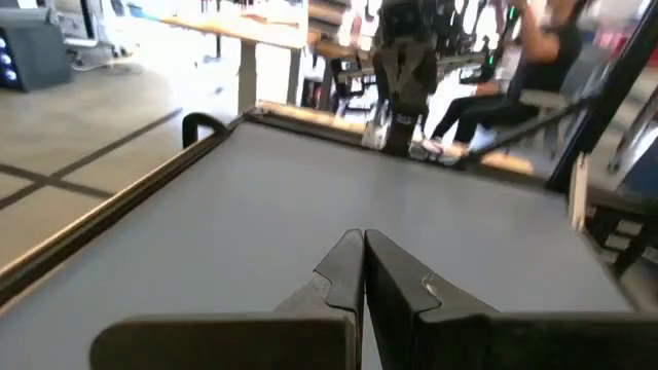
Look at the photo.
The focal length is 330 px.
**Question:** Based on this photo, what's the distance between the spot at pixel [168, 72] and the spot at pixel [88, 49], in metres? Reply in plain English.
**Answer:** As the crow flies, the spot at pixel [168, 72] to the spot at pixel [88, 49] is 0.632 m.

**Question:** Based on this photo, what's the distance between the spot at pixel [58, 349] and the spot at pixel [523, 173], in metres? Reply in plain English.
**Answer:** As the crow flies, the spot at pixel [58, 349] to the spot at pixel [523, 173] is 0.821 m.

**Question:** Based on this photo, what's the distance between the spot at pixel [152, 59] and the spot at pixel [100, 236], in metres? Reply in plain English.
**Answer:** As the crow flies, the spot at pixel [152, 59] to the spot at pixel [100, 236] is 3.399 m.

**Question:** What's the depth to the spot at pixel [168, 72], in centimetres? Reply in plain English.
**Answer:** The distance from the camera to the spot at pixel [168, 72] is 300.3 cm.

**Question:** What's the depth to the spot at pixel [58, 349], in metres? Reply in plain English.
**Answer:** The camera is separated from the spot at pixel [58, 349] by 0.295 m.

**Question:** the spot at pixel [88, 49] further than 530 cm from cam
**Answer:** no

